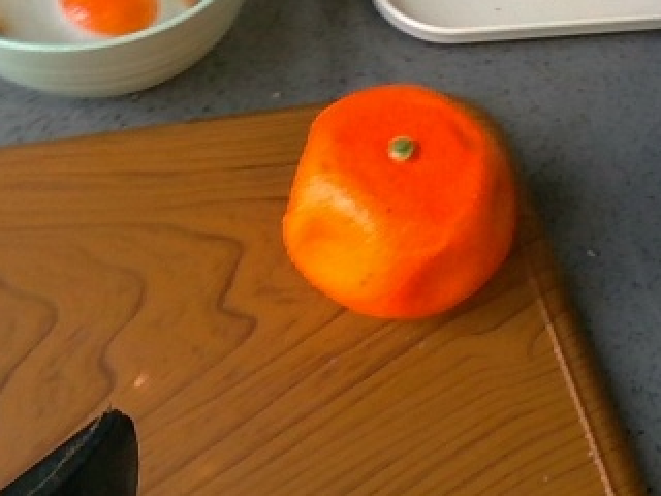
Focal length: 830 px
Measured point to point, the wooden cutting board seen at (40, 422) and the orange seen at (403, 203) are 12.7 centimeters apart.
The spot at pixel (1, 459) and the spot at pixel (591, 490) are 17.6 centimeters apart.
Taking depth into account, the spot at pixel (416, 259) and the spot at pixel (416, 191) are 1.9 centimeters apart.
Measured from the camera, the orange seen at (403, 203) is 23.2 centimeters away.
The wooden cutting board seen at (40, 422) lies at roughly 25.2 centimeters from the camera.
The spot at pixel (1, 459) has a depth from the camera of 24.5 centimeters.
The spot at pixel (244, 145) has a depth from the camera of 30.8 centimeters.
